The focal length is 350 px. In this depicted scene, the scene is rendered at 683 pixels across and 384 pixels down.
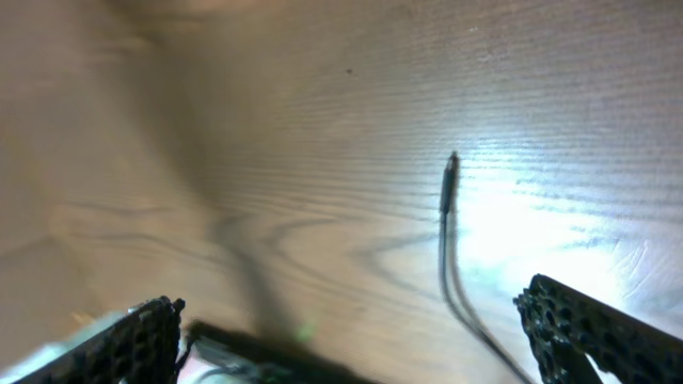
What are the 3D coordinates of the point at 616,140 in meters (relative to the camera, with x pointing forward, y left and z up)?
(0.179, -0.145, 0.026)

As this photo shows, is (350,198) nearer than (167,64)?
Yes

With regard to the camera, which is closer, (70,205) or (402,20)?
(402,20)

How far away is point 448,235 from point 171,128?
0.993ft

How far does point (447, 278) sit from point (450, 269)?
10mm

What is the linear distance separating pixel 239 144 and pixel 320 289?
165 mm

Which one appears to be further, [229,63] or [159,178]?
[159,178]

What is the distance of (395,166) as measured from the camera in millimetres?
252

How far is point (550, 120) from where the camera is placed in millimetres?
190

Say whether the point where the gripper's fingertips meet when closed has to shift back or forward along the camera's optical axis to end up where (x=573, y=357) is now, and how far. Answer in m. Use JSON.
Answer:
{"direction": "back", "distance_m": 0.029}

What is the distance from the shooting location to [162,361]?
8.9 cm

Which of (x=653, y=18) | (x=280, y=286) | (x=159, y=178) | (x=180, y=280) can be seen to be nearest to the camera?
(x=653, y=18)

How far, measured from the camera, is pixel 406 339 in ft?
1.048

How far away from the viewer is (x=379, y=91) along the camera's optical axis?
0.235m

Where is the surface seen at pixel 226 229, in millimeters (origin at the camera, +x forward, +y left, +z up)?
(395, 127, -45)

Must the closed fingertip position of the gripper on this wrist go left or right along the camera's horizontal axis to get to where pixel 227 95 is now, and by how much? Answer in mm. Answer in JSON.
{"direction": "left", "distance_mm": 98}

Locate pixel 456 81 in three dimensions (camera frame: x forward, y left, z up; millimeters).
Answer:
(207, -71, 65)

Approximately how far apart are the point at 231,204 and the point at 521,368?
33.0cm

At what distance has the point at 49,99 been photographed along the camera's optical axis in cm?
49.4

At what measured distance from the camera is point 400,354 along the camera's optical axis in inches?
13.03

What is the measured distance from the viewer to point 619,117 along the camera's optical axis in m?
0.174

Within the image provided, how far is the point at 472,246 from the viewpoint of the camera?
246mm

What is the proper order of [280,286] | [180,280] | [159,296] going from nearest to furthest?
[280,286] < [180,280] < [159,296]

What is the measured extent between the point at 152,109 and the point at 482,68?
0.338 metres

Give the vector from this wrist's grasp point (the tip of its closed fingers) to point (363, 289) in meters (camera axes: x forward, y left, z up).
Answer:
(0.226, -0.024, -0.057)

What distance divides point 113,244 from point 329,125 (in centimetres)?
51.9

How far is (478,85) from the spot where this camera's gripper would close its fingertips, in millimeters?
166
